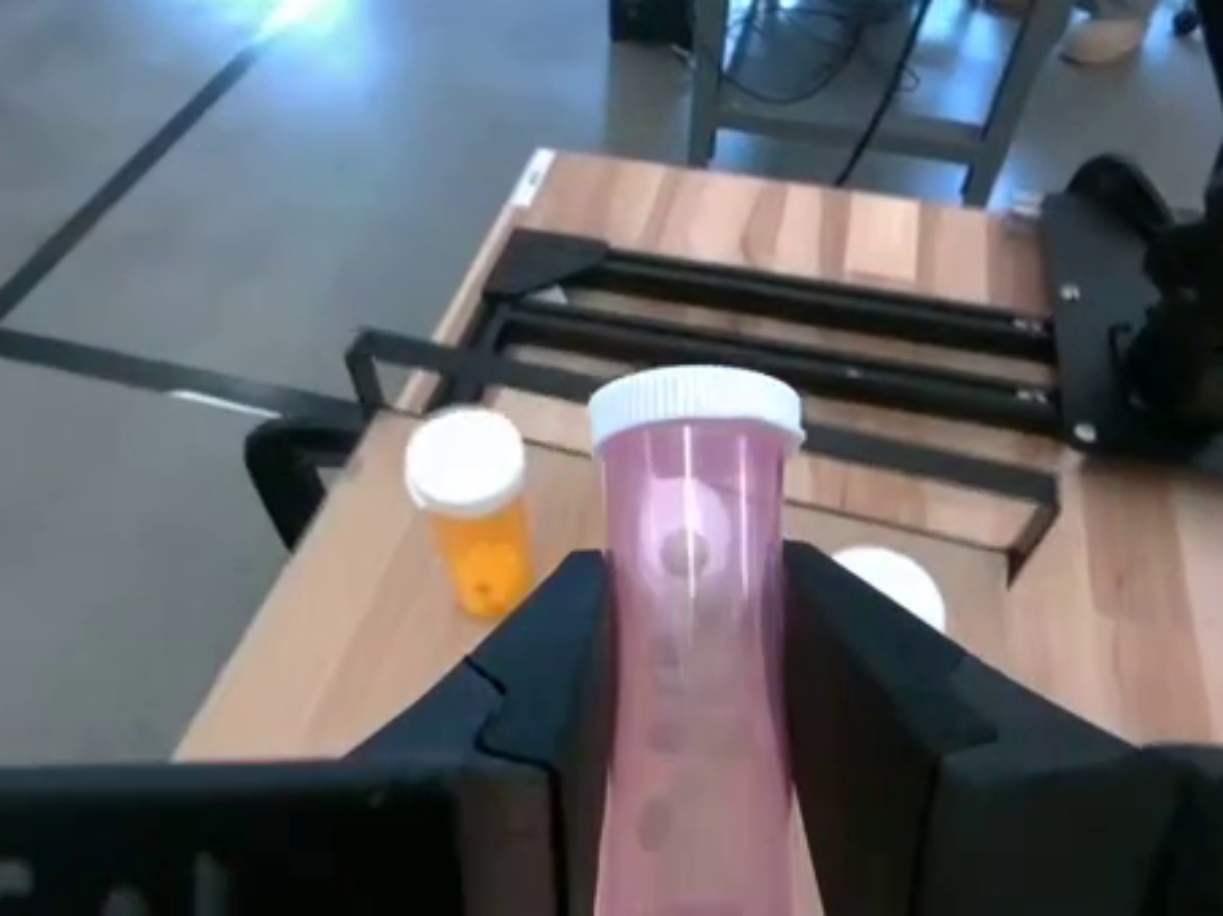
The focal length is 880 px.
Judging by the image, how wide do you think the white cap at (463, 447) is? Around 2.5 cm across.
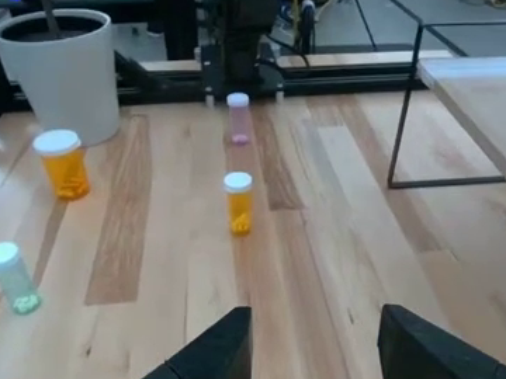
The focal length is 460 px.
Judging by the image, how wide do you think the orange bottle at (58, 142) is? Around 4.2 cm across.
